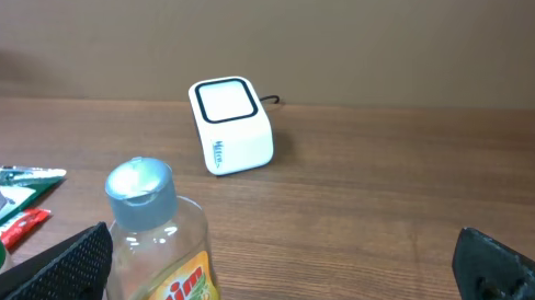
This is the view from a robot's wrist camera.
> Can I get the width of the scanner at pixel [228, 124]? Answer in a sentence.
The true width of the scanner at pixel [228, 124] is 89 mm.
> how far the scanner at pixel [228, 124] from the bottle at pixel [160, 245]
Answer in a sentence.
The distance separating the scanner at pixel [228, 124] and the bottle at pixel [160, 245] is roughly 276 mm.
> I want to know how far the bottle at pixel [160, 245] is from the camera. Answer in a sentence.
From the lens, the bottle at pixel [160, 245] is about 178 mm away.
